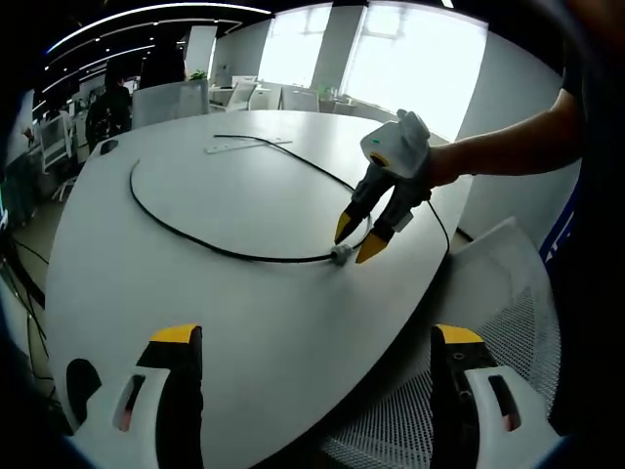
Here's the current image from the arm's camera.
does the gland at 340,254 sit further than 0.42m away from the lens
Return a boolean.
False
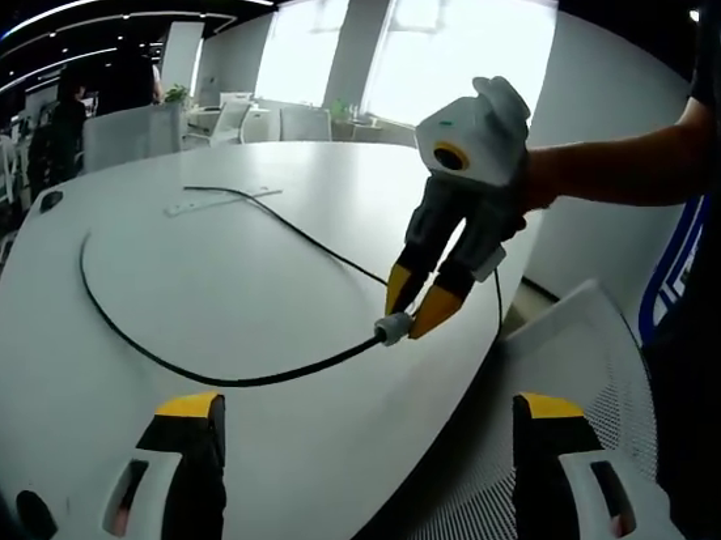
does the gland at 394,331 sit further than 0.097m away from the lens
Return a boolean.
True
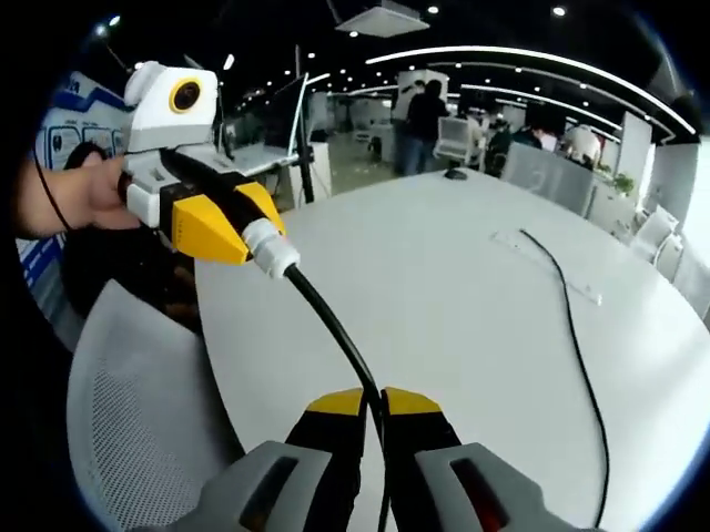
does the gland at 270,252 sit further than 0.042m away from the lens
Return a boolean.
True
